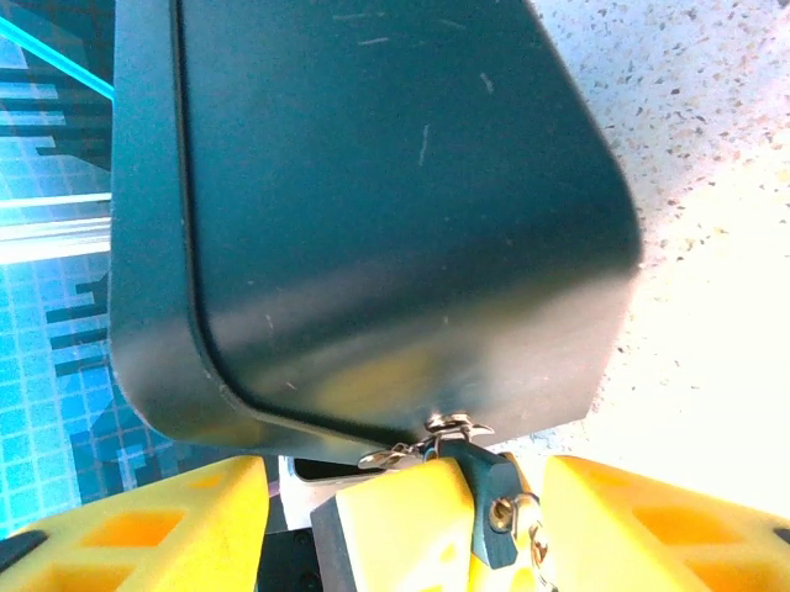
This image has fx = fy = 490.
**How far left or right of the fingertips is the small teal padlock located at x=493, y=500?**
21 millimetres to the right

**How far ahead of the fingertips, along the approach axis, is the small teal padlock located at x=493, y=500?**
around 10 millimetres

